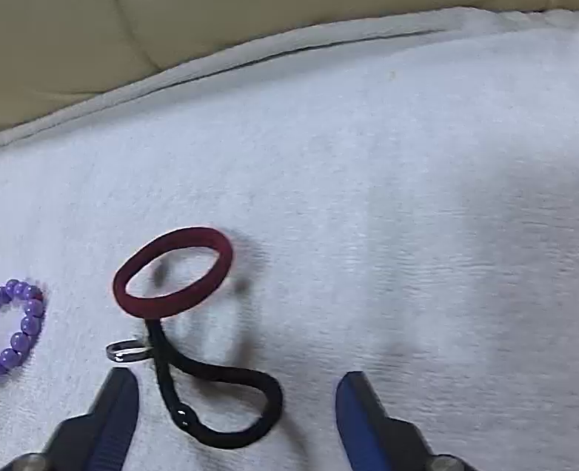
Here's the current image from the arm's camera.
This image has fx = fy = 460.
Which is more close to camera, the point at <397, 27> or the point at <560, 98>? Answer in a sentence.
Between the point at <397, 27> and the point at <560, 98>, the one more in the foreground is the point at <560, 98>.
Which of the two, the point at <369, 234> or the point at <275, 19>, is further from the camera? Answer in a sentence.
In terms of distance to the camera, between the point at <369, 234> and the point at <275, 19> the larger belongs to the point at <275, 19>.
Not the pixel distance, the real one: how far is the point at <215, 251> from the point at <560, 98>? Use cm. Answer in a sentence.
The vector from the point at <215, 251> to the point at <560, 98> has a length of 17.3 centimeters.
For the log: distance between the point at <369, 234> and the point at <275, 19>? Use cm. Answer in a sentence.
The distance of the point at <369, 234> from the point at <275, 19> is about 15.7 centimeters.
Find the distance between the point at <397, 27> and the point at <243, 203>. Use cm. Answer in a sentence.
The distance separating the point at <397, 27> and the point at <243, 203> is roughly 14.1 centimeters.
